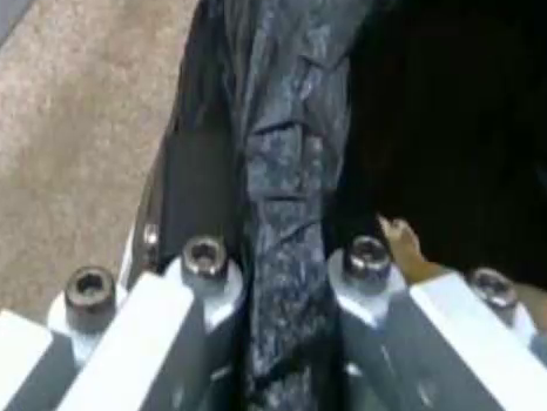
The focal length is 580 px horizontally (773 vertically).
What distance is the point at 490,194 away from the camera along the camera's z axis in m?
0.260

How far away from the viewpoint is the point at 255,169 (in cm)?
9.8

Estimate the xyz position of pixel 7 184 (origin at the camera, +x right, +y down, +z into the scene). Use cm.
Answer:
(-23.4, -1.2, 48.0)

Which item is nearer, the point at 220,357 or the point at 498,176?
the point at 220,357

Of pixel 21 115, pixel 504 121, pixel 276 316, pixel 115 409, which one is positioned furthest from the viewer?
pixel 21 115

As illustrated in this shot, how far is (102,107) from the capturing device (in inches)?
21.06

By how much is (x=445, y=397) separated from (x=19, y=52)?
544 millimetres

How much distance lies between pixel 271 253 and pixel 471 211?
18.9 centimetres

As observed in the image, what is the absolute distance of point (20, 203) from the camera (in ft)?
1.562

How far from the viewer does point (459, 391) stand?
8.1 centimetres

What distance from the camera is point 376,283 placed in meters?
0.099

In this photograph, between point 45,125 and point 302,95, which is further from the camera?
point 45,125

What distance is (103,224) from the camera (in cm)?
48.9

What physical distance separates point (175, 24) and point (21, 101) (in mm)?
173

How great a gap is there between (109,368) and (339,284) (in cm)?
4.1

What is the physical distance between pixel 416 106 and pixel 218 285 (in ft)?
0.533

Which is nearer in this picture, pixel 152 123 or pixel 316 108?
pixel 316 108

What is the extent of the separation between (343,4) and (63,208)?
42.7cm

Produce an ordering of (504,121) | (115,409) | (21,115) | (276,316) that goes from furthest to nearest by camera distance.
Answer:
(21,115) → (504,121) → (276,316) → (115,409)

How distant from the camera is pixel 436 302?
8.8 centimetres

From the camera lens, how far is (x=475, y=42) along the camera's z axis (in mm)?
225

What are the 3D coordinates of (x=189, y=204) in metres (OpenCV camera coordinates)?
(-0.015, 0.000, 0.102)

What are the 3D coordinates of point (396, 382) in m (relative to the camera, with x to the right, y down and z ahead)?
(0.018, 0.020, 0.093)
